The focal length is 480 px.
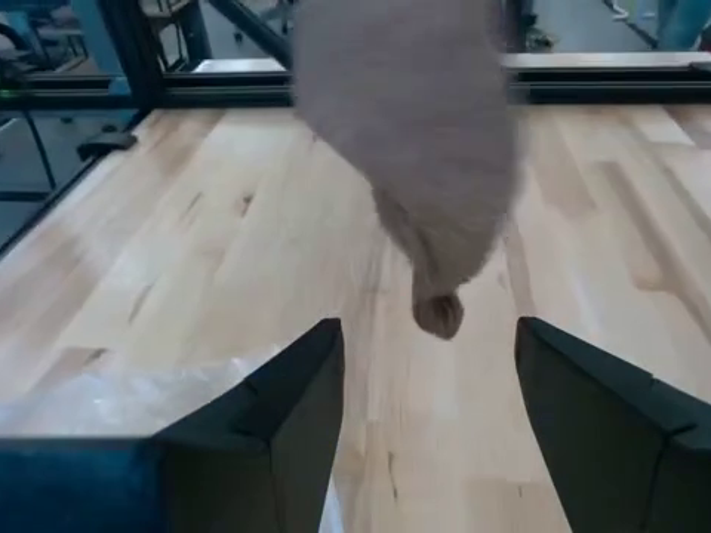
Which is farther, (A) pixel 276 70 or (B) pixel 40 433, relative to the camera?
(A) pixel 276 70

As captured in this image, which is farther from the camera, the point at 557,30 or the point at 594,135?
the point at 557,30

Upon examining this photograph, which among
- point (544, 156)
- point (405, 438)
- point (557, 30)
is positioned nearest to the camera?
point (405, 438)

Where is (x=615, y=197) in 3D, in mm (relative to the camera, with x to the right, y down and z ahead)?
(231, -61, 410)

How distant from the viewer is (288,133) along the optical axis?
0.55m

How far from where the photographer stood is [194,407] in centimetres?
28.6

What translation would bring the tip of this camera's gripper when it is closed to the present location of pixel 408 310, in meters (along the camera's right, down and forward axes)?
(0.019, 0.012, 0.221)

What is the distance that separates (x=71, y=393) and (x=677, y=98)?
664 millimetres

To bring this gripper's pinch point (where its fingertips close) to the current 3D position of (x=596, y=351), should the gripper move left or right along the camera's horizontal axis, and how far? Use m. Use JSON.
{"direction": "right", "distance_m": 0.026}

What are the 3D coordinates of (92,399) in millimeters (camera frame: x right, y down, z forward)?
(-157, 79, 297)

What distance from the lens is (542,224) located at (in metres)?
0.39

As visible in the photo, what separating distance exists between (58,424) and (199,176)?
0.28 meters

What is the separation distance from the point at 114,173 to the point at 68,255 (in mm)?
132

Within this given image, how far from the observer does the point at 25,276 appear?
39.1cm

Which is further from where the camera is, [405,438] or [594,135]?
[594,135]

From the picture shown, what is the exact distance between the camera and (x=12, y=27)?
1862 mm

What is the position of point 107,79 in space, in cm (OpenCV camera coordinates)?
(-32.9, -25.0, 65.6)

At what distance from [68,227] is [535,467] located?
42.2 cm

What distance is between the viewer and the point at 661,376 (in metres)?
0.27

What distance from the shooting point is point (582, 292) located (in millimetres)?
329

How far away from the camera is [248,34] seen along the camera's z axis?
56.5cm

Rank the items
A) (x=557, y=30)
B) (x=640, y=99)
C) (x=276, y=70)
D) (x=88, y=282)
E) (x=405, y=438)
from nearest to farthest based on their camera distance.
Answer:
1. (x=405, y=438)
2. (x=88, y=282)
3. (x=640, y=99)
4. (x=276, y=70)
5. (x=557, y=30)

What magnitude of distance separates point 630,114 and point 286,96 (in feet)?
1.34

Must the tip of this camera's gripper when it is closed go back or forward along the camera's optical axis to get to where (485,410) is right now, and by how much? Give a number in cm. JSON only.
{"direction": "forward", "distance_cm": 15.8}

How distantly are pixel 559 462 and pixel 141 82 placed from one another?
0.67 m

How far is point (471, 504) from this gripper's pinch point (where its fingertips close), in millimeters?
160

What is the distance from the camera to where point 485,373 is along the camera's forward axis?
0.934ft
